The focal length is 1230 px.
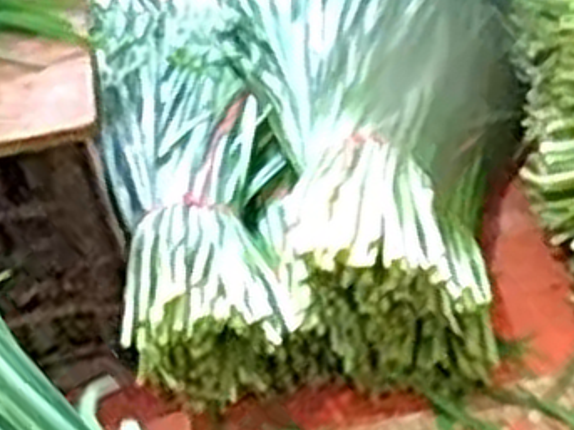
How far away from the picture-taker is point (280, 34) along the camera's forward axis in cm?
103.9

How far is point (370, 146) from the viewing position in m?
0.883

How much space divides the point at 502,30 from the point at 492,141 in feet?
0.347

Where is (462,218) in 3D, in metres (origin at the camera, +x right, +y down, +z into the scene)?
(0.130, 0.002, 0.907)

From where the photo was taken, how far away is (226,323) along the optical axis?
0.811 m

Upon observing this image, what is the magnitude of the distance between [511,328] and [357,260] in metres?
0.209

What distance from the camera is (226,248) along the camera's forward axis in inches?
33.49

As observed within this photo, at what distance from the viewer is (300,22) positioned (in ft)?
3.408

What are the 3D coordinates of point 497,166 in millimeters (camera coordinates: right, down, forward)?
(167, -38, 973)

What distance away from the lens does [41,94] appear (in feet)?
2.428

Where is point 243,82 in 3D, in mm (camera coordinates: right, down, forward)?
(-36, -109, 1022)

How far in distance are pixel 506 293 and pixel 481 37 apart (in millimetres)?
218

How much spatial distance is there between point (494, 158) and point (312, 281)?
234 mm

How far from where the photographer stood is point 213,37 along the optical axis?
1074mm

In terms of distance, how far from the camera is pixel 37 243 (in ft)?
2.742

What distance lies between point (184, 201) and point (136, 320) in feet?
0.383

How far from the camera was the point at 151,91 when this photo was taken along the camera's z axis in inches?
39.81
